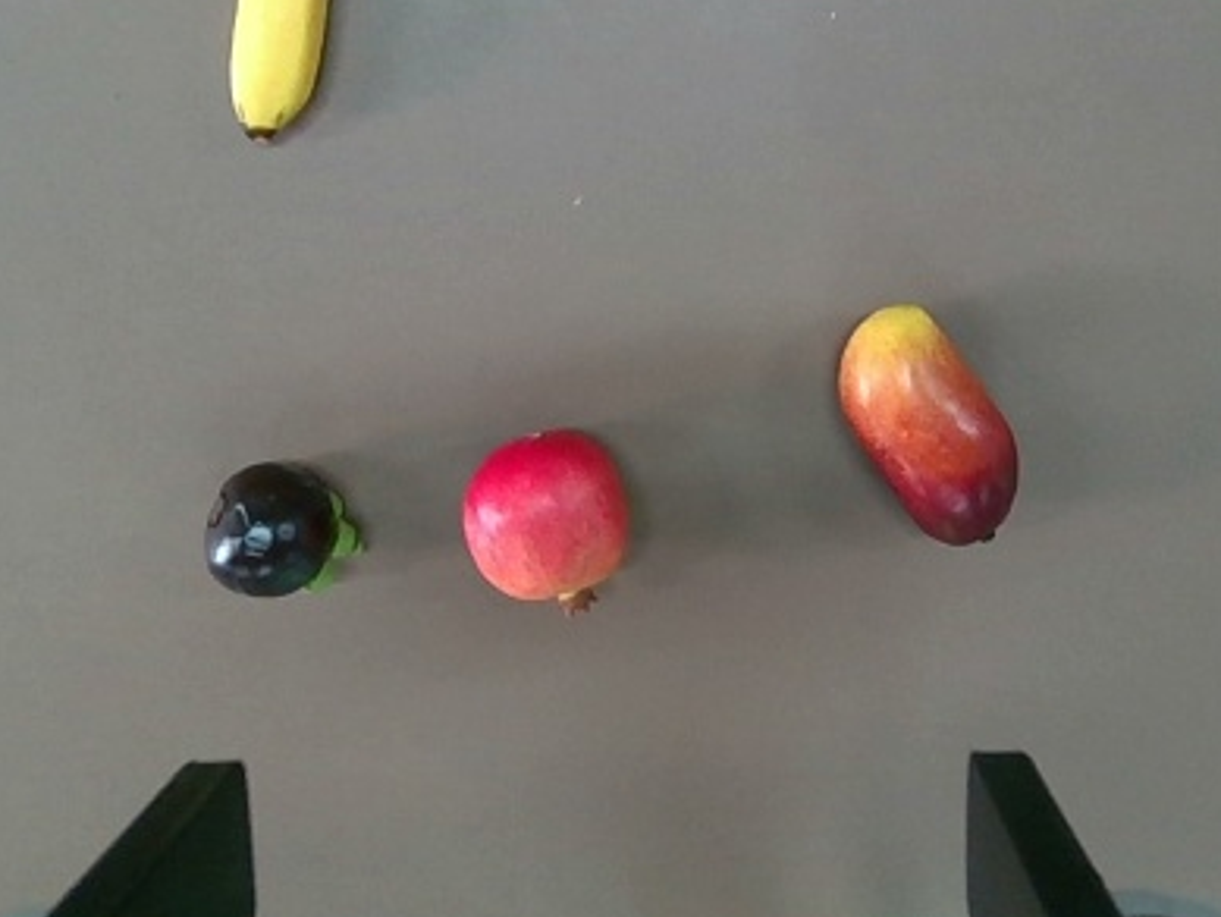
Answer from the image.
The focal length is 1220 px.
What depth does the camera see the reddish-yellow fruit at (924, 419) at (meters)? 0.557m.
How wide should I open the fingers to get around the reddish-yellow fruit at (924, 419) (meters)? 0.063m.
